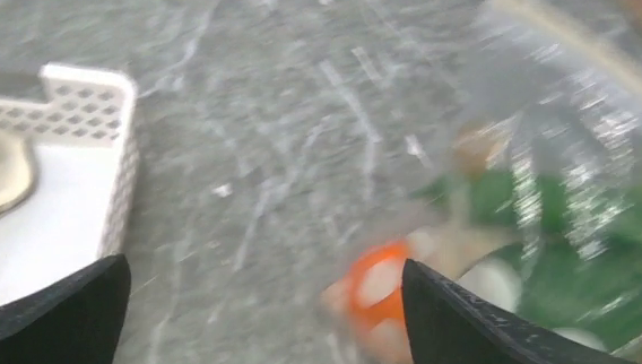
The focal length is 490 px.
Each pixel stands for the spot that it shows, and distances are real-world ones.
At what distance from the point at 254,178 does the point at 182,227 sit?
0.073 meters

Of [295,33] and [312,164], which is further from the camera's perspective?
[295,33]

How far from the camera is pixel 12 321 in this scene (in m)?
0.086

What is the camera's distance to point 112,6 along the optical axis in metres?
0.470

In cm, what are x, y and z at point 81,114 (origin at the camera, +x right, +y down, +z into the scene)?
(-17.7, -5.0, 35.2)

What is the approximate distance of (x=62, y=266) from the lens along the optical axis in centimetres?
33.7

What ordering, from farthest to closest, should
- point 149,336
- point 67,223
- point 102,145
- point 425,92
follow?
point 425,92 → point 102,145 → point 67,223 → point 149,336

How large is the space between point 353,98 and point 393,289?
220 mm

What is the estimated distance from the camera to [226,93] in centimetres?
44.3

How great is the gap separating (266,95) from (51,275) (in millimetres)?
235

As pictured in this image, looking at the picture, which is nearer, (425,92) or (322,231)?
(322,231)

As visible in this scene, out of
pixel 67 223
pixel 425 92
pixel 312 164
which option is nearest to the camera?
pixel 67 223

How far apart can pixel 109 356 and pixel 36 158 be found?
30.2cm

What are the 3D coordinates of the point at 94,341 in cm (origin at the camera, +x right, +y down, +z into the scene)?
(-5.7, 4.0, 11.6)

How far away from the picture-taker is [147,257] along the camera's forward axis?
0.355m

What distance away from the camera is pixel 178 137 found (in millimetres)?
412

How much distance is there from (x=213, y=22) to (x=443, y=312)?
1.431 feet

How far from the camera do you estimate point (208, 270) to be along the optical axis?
0.359 metres

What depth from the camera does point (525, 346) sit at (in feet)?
0.279

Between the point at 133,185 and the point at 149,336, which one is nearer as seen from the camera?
the point at 149,336

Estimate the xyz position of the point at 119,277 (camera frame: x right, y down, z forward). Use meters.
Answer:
(-0.059, 0.028, 0.136)

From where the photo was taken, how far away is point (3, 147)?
13.91 inches

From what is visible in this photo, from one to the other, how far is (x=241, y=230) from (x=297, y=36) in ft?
0.713
